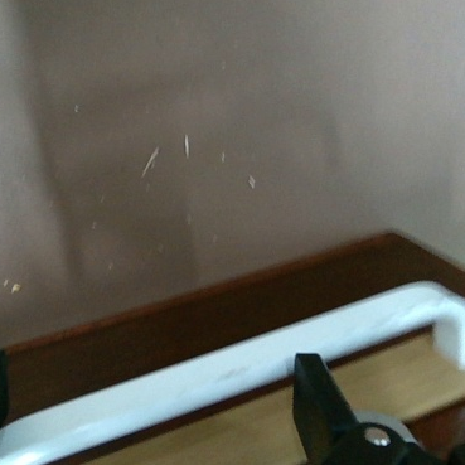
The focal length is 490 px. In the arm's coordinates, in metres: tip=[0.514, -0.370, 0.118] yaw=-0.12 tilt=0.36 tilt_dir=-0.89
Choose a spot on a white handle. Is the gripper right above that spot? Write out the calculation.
White handle: at (67, 429)
Where the gripper would land: (148, 373)
Offset right in the picture ~ -0.028 m
Offset up in the picture ~ -0.005 m
Picture right, in the arm's axes = (cos(yaw), sin(yaw)) = (cos(-0.12), sin(-0.12)) = (0.993, -0.120)
Picture up, in the arm's axes = (-sin(yaw), cos(yaw)) = (0.120, 0.993)
Move = offset right * picture right + offset up * picture up = -0.028 * (0.993, -0.120) + (-0.005) * (0.120, 0.993) = (-0.028, -0.002) m
Goal = tip + move = (0.514, -0.370) + (-0.028, -0.002) = (0.486, -0.372) m
Distance to move = sqrt((-0.028)**2 + (-0.002)**2) = 0.028 m
Lined up (within 0.02 m)? 0.028 >= 0.02, so no
